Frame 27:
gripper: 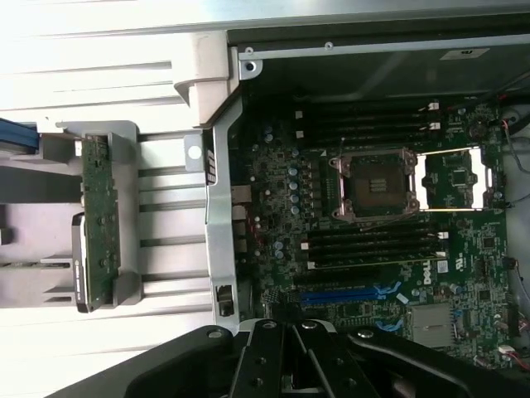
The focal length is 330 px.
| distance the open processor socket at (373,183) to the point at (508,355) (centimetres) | 24.7 |
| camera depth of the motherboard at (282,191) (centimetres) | 35.2 |
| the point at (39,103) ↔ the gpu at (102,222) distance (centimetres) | 17.6 |
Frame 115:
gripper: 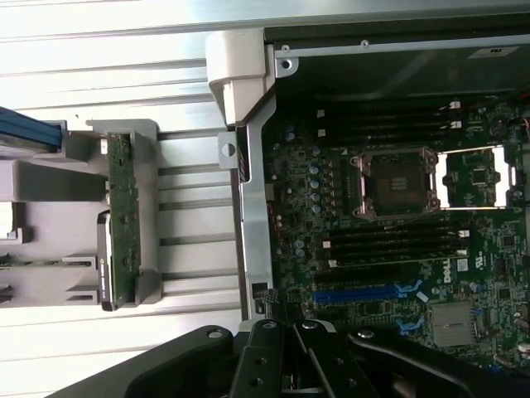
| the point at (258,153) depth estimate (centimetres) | 21.8 |
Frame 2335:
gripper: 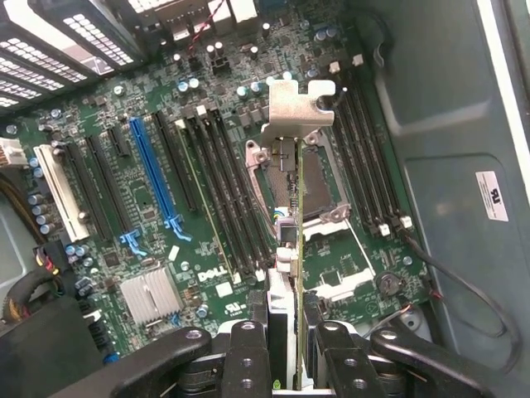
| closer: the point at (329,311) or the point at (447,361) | point at (447,361) |
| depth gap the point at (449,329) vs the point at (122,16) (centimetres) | 7.5 |
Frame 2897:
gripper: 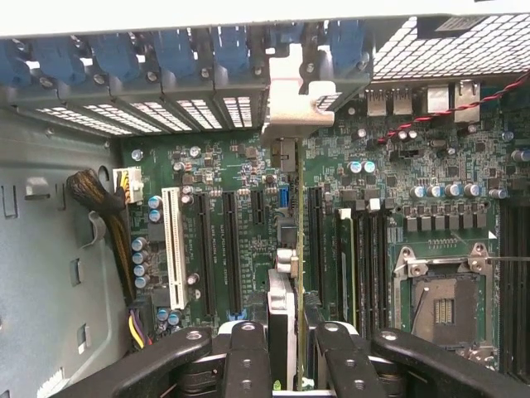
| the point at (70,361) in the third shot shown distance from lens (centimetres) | 24.6 |
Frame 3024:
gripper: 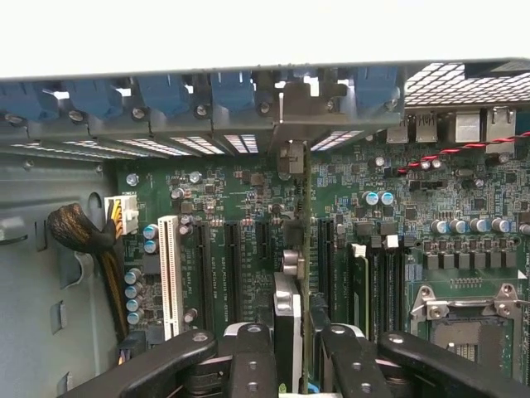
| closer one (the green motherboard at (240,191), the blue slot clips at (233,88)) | blue slot clips |
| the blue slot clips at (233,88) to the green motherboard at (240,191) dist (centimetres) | 12.7 |
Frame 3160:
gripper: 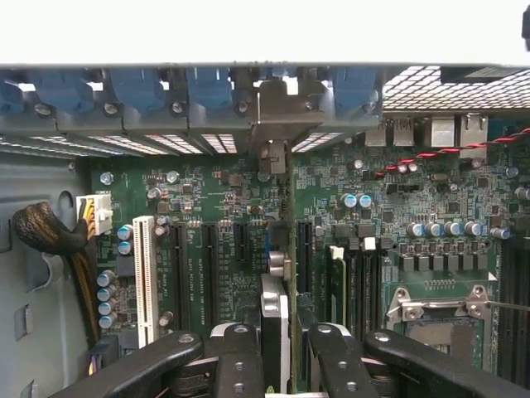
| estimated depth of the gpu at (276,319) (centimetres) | 12.6 |
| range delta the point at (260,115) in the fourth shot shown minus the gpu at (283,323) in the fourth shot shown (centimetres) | 5.7 |
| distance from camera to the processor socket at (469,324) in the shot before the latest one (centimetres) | 22.0 |
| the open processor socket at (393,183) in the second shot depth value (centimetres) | 35.2 |
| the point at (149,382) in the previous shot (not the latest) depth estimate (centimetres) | 8.1 |
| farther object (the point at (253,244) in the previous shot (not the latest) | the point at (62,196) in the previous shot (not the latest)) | point at (253,244) in the previous shot (not the latest) |
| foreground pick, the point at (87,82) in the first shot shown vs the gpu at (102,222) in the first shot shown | gpu at (102,222) in the first shot shown |
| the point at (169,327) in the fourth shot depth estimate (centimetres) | 24.5 |
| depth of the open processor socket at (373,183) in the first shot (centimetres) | 35.2 |
